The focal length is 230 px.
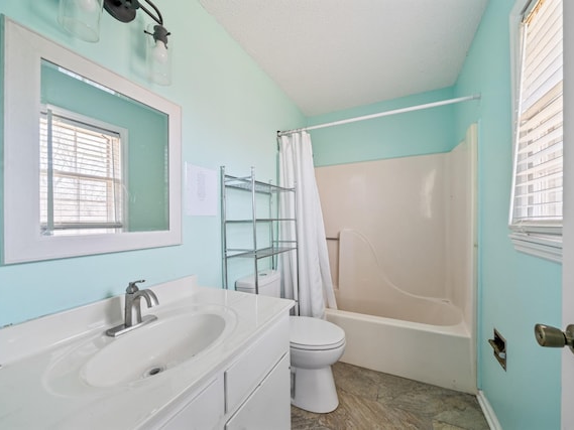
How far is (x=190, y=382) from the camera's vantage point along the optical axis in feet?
1.74

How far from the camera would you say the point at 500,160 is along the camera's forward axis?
3.57ft

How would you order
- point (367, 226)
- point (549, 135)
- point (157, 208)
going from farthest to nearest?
point (367, 226)
point (157, 208)
point (549, 135)

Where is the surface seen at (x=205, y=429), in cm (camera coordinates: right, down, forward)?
(-20, 54, 59)

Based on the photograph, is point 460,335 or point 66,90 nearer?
point 66,90

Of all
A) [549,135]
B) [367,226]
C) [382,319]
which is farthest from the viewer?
[367,226]

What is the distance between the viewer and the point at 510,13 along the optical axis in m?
0.94

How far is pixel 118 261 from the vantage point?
0.90 m

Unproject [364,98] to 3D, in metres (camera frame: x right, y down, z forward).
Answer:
(0.77, -1.15, 2.20)

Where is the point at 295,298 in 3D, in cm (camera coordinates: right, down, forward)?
(8, 70, 189)

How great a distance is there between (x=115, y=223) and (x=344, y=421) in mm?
1543

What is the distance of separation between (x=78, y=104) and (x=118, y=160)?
0.68 feet

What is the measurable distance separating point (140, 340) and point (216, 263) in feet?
1.87

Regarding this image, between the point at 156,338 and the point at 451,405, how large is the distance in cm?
170

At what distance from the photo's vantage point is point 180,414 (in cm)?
51

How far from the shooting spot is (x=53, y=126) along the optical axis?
29.8 inches

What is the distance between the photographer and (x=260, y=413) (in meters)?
0.81

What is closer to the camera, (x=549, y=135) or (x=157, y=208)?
(x=549, y=135)

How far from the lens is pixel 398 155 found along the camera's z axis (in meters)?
2.22

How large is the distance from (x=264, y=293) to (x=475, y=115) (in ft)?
5.97

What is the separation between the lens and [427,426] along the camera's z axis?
3.98 ft

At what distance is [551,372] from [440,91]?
7.22 ft
